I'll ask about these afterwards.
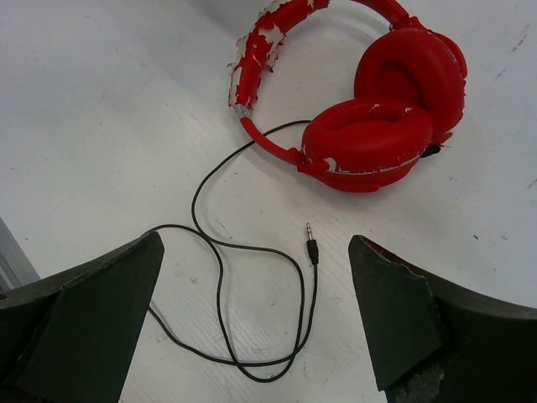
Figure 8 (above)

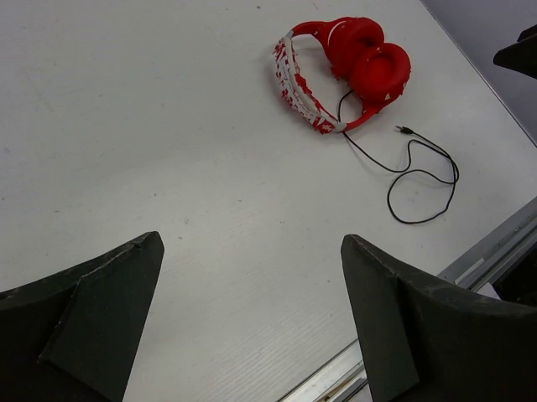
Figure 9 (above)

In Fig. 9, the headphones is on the right.
